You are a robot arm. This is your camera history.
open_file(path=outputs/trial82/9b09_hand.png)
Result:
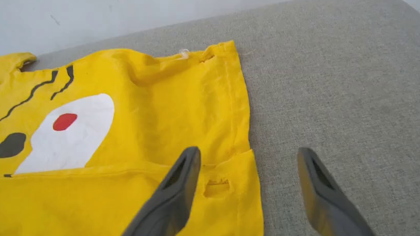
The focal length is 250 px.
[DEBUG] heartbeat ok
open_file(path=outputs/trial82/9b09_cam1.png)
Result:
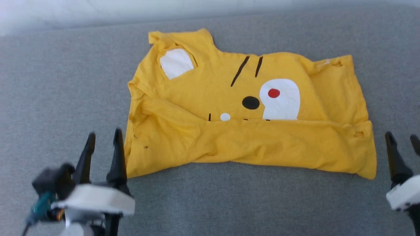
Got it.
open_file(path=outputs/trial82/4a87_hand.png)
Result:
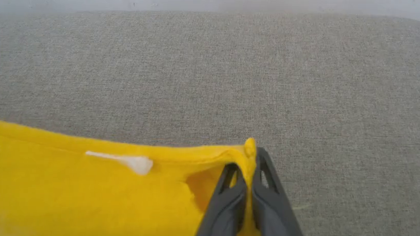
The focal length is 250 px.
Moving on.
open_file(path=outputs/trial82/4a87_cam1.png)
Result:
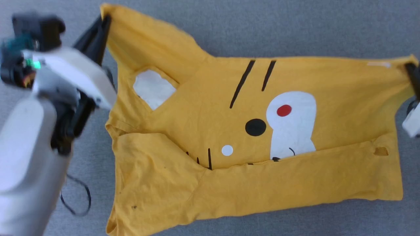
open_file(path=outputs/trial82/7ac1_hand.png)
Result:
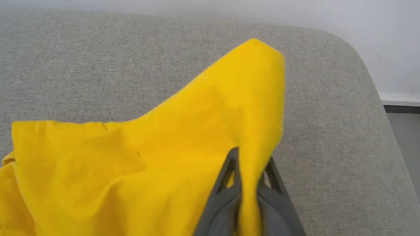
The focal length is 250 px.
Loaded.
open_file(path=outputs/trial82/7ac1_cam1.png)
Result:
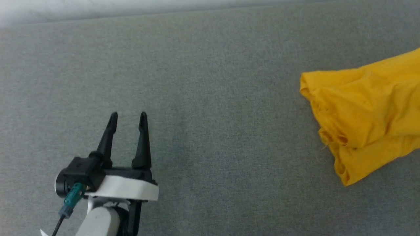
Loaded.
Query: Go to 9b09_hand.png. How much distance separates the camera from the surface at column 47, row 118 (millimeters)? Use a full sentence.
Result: The photo places the surface at column 47, row 118 at a depth of 278 mm.
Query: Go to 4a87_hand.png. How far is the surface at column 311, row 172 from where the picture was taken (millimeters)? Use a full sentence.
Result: The distance from the camera to the surface at column 311, row 172 comes out to 175 mm.
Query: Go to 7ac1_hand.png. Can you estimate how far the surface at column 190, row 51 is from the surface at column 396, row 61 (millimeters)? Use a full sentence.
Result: A straight line from the surface at column 396, row 61 to the surface at column 190, row 51 would be 486 mm long.
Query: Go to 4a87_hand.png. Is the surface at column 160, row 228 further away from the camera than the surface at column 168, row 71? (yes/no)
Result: No
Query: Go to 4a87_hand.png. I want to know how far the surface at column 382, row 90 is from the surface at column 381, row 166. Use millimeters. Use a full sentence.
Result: A string stretched from the surface at column 382, row 90 to the surface at column 381, row 166 would measure 79 mm.
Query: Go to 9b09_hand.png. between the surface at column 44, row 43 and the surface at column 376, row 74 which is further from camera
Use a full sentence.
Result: Between the surface at column 376, row 74 and the surface at column 44, row 43, the one that lies farther from the camera is the surface at column 44, row 43.
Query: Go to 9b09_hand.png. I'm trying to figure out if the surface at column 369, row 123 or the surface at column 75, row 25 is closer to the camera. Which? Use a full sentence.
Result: Of the surface at column 75, row 25 and the surface at column 369, row 123, the one nearer the lens is the surface at column 369, row 123.
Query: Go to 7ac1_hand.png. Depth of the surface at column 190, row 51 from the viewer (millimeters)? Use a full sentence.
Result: The surface at column 190, row 51 lies at roughly 306 mm from the camera.
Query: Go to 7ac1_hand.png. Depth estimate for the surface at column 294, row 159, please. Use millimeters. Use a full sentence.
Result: The range from the camera to the surface at column 294, row 159 is 239 mm.
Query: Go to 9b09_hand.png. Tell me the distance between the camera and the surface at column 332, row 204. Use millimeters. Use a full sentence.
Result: By my estimate, the surface at column 332, row 204 is 74 mm from the camera.
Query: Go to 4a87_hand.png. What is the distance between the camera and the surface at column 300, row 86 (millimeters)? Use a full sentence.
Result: The z-distance from the camera to the surface at column 300, row 86 is 218 mm.
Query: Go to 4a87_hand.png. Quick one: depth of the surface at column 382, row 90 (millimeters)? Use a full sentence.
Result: Seen from the camera, the surface at column 382, row 90 lies at a depth of 211 mm.
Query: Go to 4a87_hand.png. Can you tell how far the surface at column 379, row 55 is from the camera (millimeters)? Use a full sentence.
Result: The surface at column 379, row 55 lies at roughly 235 mm from the camera.
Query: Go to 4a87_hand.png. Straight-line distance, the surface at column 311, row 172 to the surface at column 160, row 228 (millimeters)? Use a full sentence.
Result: From the surface at column 311, row 172 to the surface at column 160, row 228 it is 107 mm.
